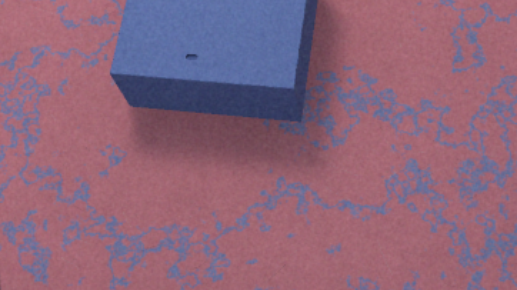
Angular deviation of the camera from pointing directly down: 22°
